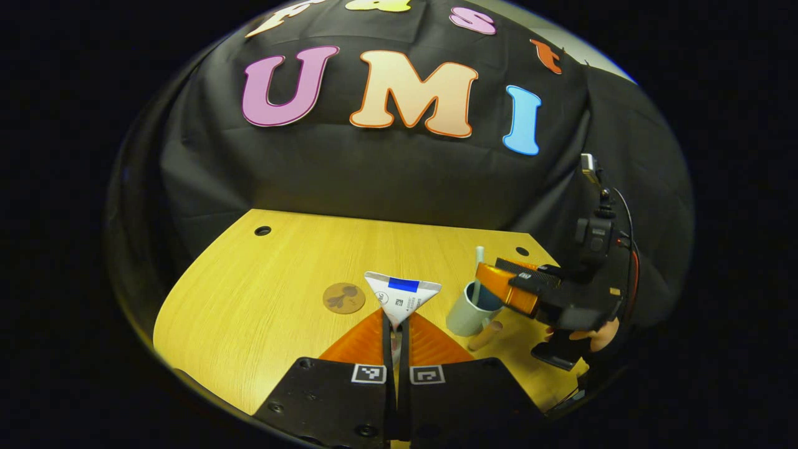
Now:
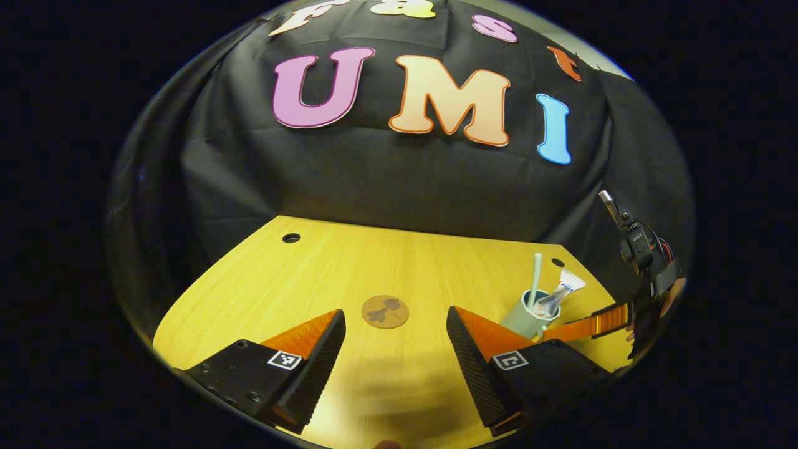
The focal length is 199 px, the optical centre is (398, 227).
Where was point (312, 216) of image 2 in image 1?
[282, 209]
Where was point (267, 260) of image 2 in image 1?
[241, 253]
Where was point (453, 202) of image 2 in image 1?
[415, 193]
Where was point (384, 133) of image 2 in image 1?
[347, 128]
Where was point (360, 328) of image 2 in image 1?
[320, 313]
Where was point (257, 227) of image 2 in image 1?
[232, 221]
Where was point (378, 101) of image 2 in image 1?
[343, 97]
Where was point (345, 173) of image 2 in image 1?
[310, 168]
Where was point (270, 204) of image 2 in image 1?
[243, 199]
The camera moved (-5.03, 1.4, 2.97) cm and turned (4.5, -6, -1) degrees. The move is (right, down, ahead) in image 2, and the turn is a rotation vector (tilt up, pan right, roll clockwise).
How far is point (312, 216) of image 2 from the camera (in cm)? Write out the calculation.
Same point in image 1: (282, 209)
Lens distortion: too large to triangulate
Depth by eye ≈ 61.9 cm
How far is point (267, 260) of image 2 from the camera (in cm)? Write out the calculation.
Same point in image 1: (241, 253)
Lens distortion: too large to triangulate
Depth by eye ≈ 40.8 cm
